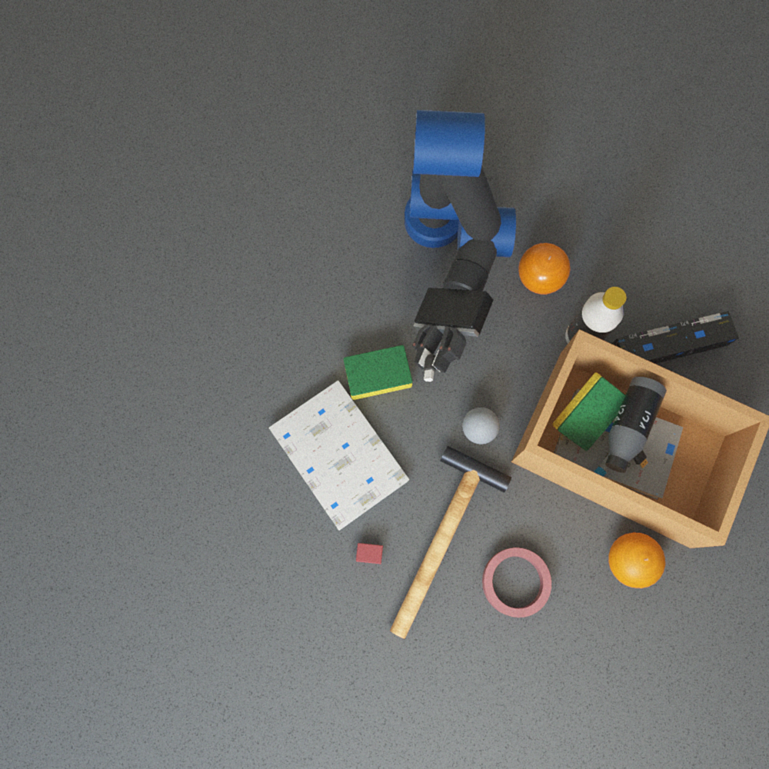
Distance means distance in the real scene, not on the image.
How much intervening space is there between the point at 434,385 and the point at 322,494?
0.820 ft

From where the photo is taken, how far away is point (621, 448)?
1.068 m

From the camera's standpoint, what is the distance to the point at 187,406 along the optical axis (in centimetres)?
120.9

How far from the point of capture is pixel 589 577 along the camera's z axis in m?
1.142

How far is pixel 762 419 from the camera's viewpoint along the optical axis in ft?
3.540

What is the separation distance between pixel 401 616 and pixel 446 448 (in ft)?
0.848

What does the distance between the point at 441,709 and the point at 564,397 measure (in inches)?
20.05

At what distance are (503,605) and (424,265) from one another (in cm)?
56.0

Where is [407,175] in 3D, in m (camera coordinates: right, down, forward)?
(0.041, -0.363, 1.308)

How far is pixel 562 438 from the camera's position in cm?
116.9

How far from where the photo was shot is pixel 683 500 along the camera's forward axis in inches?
45.96

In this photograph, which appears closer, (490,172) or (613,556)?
(613,556)

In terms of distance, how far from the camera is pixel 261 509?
1.168 metres

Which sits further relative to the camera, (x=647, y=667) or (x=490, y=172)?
(x=490, y=172)

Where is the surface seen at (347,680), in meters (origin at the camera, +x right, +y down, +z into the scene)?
(-0.055, 0.435, 1.107)

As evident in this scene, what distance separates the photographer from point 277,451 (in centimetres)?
119.0
